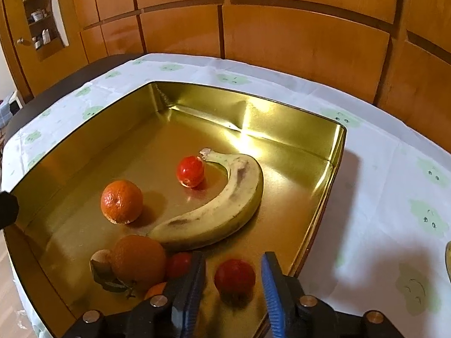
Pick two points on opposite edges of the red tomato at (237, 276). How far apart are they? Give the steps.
Real size ≈ 2.6 cm
Endpoints: (214, 276), (255, 276)
Size in pixels = 255 - 214 = 41 px
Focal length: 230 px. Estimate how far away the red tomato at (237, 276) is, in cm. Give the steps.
Distance from the camera = focal length × real size / size in pixels = 230 × 2.6 / 41 = 14.6 cm
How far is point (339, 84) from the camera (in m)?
0.365
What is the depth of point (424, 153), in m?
0.257
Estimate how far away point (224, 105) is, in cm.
26.5
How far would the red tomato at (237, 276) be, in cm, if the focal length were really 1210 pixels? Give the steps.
Distance from the camera = focal length × real size / size in pixels = 1210 × 2.6 / 41 = 76.7 cm
